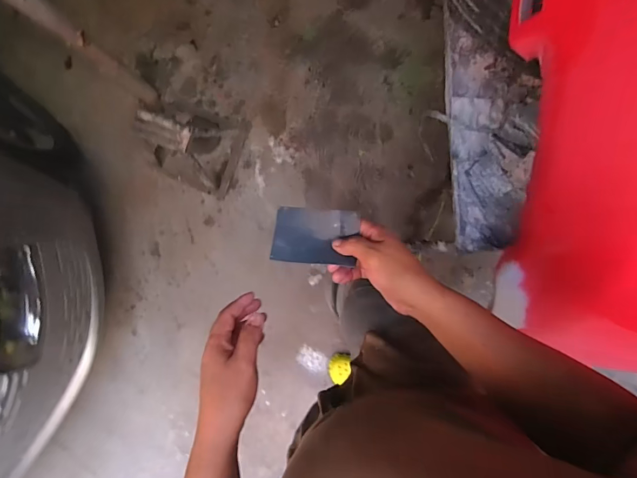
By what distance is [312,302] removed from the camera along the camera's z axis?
146.1 centimetres

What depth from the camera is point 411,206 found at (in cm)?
142.7

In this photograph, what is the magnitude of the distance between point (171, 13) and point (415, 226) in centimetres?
121.4

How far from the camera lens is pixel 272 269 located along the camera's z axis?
1.486m

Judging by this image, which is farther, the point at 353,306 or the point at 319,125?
the point at 319,125

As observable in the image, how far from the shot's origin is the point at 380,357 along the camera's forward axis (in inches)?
25.46

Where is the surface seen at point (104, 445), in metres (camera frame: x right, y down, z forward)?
(-0.809, 0.780, 1.485)

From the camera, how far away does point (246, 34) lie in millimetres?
1469

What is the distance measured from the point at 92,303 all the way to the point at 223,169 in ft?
2.037

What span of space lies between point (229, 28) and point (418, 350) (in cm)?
138.7

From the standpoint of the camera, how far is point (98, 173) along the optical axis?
1595mm

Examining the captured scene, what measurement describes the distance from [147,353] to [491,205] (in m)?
1.337

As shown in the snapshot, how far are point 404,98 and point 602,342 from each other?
1036mm

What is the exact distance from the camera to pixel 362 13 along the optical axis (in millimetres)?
1430

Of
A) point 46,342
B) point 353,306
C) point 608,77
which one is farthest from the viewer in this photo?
point 46,342

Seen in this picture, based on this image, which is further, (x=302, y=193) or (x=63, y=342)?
(x=302, y=193)

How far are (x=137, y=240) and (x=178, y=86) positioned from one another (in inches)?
23.66

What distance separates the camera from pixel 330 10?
1.433 meters

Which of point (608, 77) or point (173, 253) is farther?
point (173, 253)

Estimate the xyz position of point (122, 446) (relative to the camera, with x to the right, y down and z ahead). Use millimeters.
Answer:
(-744, 788, 1494)

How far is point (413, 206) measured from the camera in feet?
4.681

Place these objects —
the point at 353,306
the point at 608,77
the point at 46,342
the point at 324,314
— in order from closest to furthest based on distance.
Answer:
1. the point at 608,77
2. the point at 353,306
3. the point at 46,342
4. the point at 324,314

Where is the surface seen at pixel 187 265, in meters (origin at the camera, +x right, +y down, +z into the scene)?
(-0.502, 0.100, 1.508)
